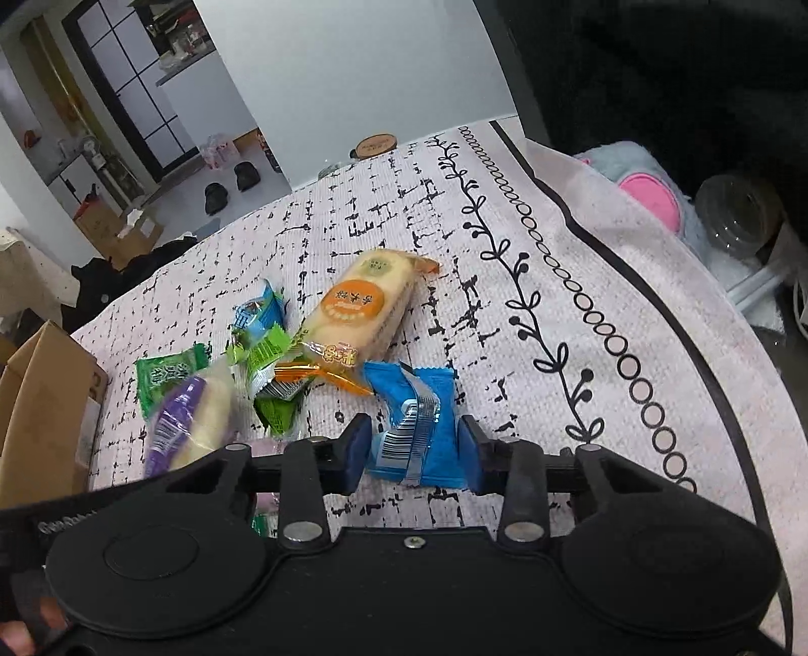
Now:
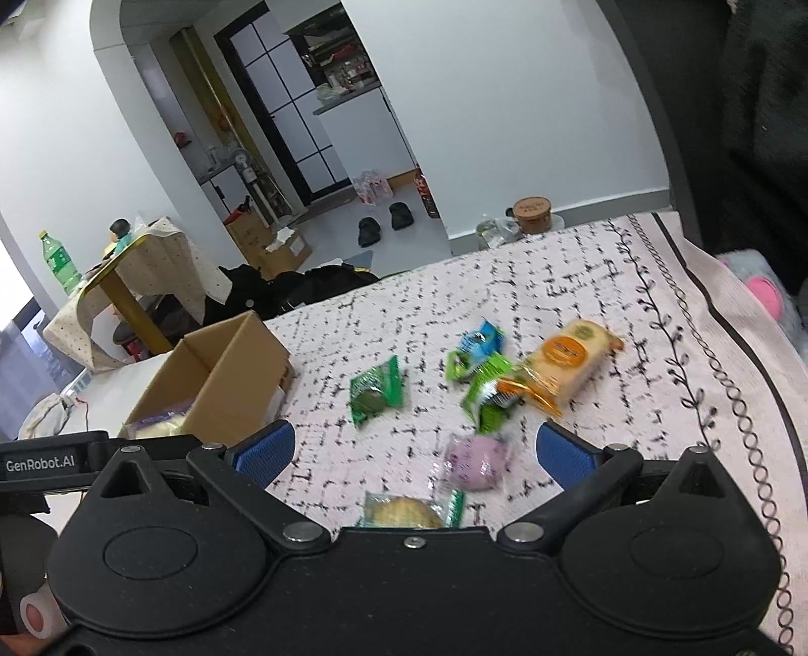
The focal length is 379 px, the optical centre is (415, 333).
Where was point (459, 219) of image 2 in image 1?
[300, 169]
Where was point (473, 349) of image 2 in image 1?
[250, 323]
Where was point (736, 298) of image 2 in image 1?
[606, 206]
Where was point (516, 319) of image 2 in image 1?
[302, 274]
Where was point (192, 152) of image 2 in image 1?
[41, 149]
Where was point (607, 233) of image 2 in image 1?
[428, 150]
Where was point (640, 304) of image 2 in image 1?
[467, 229]
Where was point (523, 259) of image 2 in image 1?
[325, 196]
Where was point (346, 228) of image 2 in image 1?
[197, 198]
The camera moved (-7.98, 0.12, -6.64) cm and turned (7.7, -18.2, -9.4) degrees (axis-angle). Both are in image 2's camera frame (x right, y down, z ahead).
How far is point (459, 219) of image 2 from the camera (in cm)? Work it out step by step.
Match in image 1: (300, 169)
Lens distortion: too large to triangulate
Estimated depth ≈ 142.0 cm
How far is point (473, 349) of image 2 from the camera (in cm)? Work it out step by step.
Match in image 1: (250, 323)
Lens distortion: too large to triangulate
Estimated depth ≈ 31.7 cm
